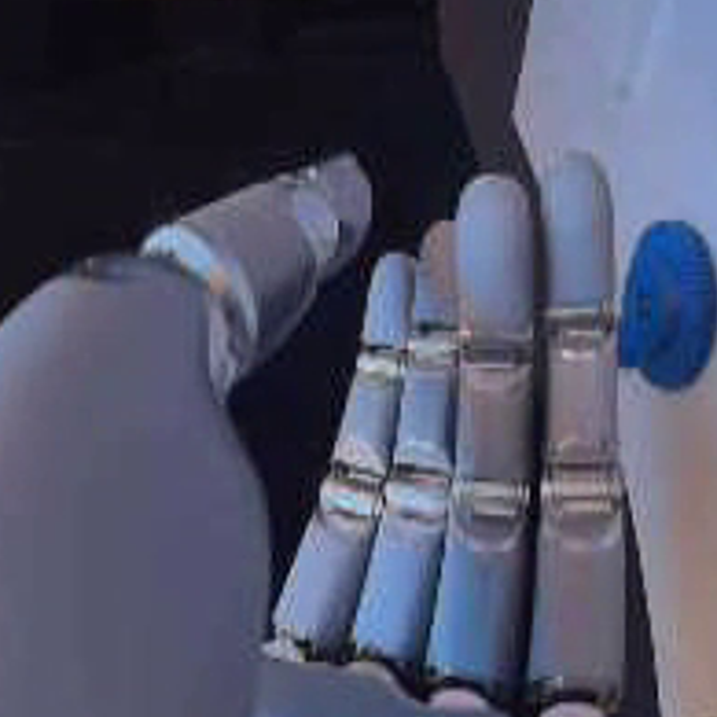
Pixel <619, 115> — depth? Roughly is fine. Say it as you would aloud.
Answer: twenty-five centimetres
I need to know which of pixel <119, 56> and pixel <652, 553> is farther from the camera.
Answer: pixel <119, 56>
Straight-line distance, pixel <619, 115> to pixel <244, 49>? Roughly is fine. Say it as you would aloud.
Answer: one hundred ten centimetres
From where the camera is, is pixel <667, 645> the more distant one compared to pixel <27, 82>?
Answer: no
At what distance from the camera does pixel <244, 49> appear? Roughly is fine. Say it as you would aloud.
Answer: one hundred thirteen centimetres
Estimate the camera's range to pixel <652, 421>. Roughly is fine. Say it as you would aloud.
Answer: twenty-four centimetres
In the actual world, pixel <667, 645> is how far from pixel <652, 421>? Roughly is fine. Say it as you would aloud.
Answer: nine centimetres
